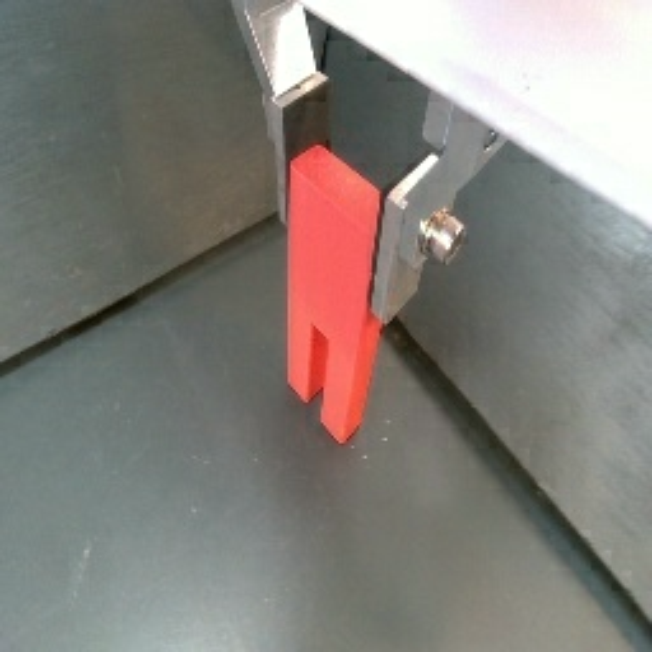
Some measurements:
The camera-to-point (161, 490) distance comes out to 182 millimeters.
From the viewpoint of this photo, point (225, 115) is 244 millimeters away.
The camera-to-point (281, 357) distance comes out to 221 millimeters.
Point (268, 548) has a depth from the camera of 173 millimeters.
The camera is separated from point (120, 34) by 212 millimeters.
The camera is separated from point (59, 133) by 202 millimeters.
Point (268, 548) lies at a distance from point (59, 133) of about 186 millimeters.
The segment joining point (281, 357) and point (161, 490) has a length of 78 millimeters.
